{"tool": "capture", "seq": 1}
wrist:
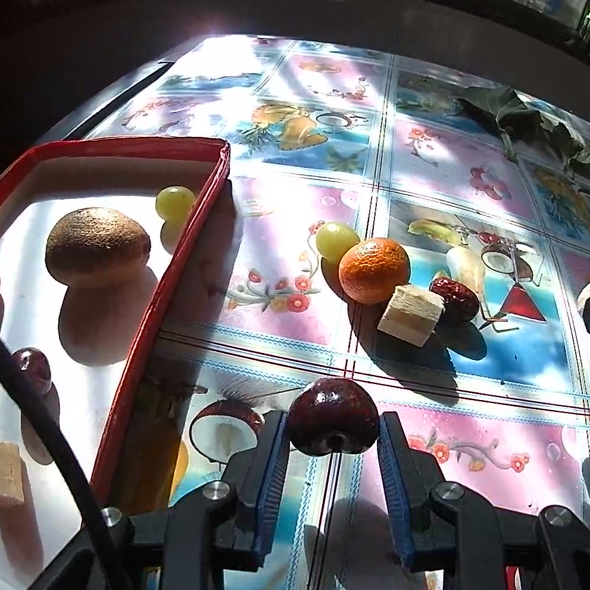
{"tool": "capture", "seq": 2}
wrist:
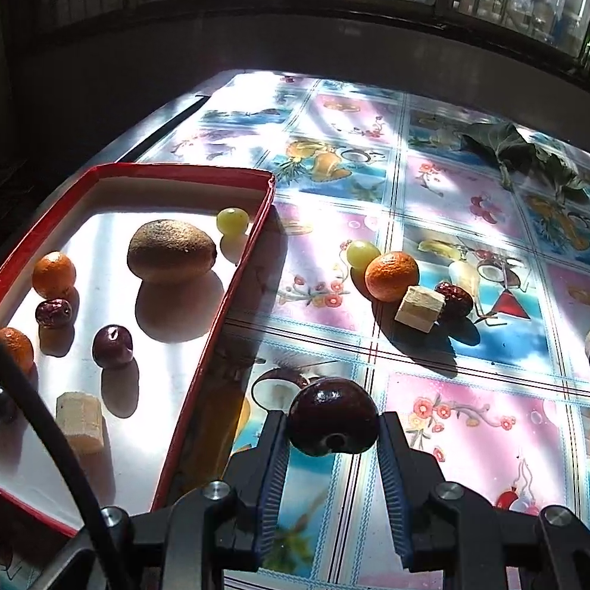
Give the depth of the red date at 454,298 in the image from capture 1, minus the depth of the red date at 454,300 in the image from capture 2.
-5.6 cm
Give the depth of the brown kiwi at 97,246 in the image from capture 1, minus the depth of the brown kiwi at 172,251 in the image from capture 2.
-6.3 cm
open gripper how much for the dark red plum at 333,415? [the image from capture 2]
Around 3.0 cm
